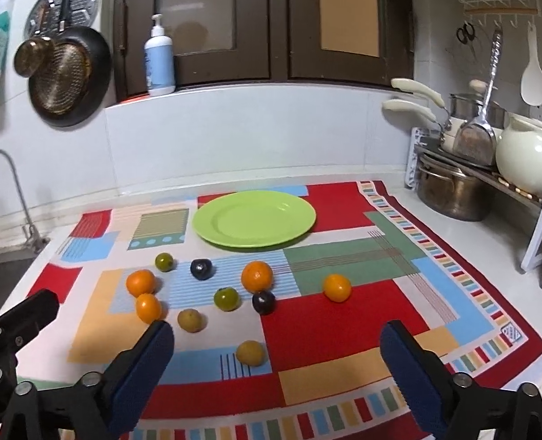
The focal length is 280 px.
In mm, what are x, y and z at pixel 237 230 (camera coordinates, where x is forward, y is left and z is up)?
(467, 57, -18)

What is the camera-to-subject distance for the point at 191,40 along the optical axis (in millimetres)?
512

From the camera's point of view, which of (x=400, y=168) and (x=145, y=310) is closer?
(x=145, y=310)

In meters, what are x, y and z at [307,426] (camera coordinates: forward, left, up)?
(0.177, -0.029, -0.168)

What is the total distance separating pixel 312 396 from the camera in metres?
0.204

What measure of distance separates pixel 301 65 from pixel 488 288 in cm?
58.6

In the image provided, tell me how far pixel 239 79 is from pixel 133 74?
0.244 m

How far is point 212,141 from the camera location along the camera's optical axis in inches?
21.77

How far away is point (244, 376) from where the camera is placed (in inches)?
8.88

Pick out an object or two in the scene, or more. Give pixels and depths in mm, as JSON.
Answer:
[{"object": "bare green plate", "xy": [253, 219], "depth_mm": 499}, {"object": "fruits", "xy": [257, 277], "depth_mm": 315}, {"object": "patchwork cloth", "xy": [344, 328], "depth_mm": 273}]

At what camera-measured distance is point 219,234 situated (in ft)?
1.444

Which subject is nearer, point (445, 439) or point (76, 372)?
point (445, 439)

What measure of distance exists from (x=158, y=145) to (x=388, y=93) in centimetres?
53.5

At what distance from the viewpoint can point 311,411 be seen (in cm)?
19.0

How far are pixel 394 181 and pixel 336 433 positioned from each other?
2.019 feet

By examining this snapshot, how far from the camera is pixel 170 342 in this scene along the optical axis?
99 millimetres

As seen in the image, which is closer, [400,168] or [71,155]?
[71,155]

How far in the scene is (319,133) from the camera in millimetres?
585
